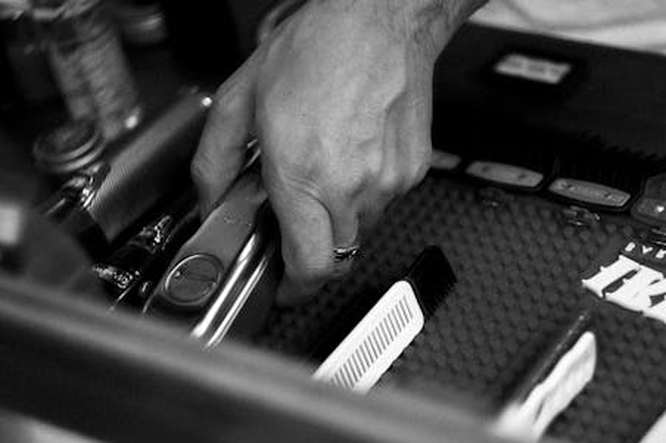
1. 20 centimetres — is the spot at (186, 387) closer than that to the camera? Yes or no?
No
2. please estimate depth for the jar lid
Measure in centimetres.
100 centimetres
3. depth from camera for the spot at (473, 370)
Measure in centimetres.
80 centimetres
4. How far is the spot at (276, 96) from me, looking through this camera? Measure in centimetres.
85 centimetres
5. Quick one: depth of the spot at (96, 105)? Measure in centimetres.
111 centimetres
